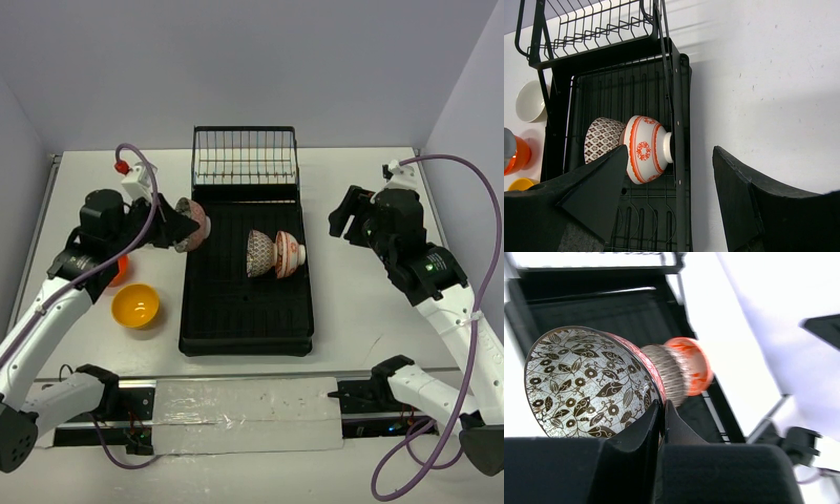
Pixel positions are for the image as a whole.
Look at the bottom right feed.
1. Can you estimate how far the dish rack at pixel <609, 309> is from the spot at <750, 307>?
21.6 inches
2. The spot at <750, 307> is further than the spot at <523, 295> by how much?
18.3 inches
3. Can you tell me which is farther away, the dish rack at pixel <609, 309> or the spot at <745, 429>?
The spot at <745, 429>
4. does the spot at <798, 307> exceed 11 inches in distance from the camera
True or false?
True
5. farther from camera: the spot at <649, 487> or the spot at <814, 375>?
The spot at <814, 375>
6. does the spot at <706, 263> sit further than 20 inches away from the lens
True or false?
True
